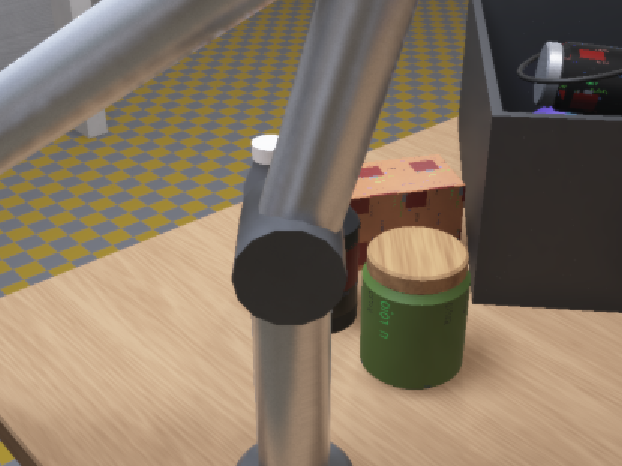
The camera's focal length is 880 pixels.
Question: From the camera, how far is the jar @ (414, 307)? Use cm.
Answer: 60.3

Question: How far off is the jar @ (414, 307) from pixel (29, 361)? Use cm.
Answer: 30.0

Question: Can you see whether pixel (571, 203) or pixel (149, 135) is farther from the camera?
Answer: pixel (149, 135)

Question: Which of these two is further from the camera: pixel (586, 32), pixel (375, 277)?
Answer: pixel (586, 32)

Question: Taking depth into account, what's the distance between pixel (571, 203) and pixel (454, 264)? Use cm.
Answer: 13.5

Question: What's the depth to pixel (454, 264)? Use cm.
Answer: 60.9

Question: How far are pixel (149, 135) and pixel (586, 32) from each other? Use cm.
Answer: 177.4

